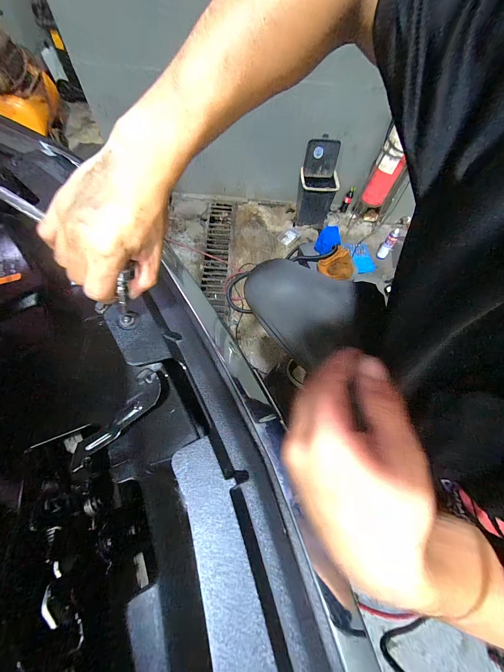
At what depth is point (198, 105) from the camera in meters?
0.209

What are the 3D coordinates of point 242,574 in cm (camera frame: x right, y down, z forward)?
(-0.7, 18.9, 20.6)

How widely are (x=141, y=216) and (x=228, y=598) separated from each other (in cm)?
31.2

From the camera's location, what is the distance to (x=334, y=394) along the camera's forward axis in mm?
162

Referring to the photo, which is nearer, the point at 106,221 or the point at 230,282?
the point at 106,221

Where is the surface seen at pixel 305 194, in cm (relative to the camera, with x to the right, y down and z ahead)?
(35.7, -94.3, 173.3)

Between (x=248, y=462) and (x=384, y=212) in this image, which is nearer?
(x=248, y=462)

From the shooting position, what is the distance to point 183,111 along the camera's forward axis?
8.31 inches

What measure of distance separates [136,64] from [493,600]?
1.932m

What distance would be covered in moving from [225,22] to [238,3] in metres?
0.014

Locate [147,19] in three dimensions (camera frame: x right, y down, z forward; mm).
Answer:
(-444, -1345, 1107)

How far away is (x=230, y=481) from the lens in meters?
0.237

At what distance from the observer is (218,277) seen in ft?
5.432

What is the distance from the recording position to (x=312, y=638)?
22.6cm

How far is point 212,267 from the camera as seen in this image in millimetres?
1686

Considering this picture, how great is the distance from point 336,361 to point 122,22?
1.745m

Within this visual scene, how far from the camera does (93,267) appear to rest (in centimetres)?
21.5

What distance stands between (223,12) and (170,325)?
0.275m

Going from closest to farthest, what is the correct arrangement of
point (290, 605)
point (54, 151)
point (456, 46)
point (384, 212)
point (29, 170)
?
point (456, 46)
point (290, 605)
point (29, 170)
point (54, 151)
point (384, 212)

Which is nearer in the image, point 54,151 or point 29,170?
point 29,170

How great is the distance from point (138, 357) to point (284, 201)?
195.1 centimetres

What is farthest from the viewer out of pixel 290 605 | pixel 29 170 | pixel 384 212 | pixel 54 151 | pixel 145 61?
pixel 384 212

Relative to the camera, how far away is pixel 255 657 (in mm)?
184
